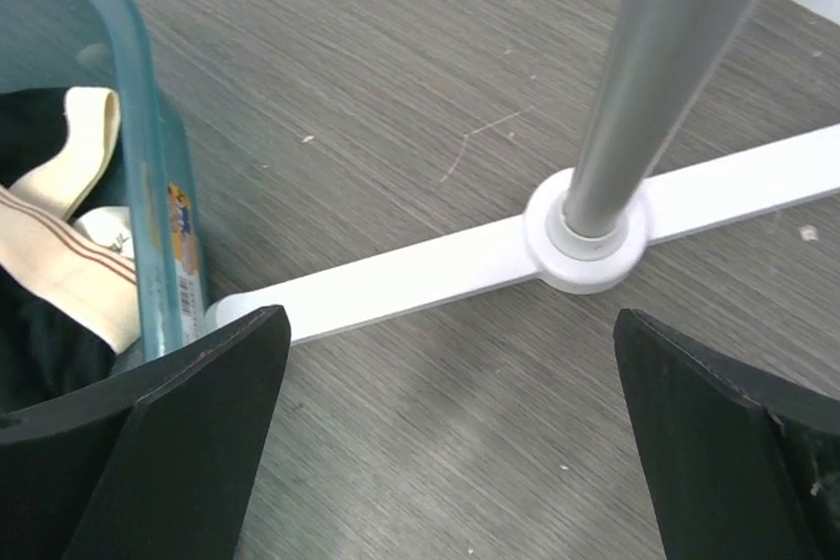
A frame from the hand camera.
**Question:** To shove the black garment near x=3, y=352 toward the middle of the image, which side of it do you press on, right or left?
**Answer:** left

**Question:** Counting pixel columns from the left edge, does the black garment near x=3, y=352 come after the middle column?
**Answer:** no

